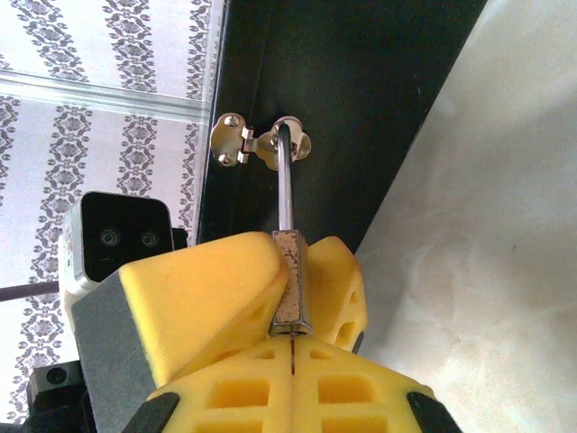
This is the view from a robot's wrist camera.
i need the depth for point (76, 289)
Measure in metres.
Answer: 0.146 m
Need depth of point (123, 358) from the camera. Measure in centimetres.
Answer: 8.4 cm
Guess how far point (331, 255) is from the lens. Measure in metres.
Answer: 0.115 m
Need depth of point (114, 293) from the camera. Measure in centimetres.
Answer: 8.8 cm
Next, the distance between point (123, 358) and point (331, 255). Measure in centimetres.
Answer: 6.5 cm
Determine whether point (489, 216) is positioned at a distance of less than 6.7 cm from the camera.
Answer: no
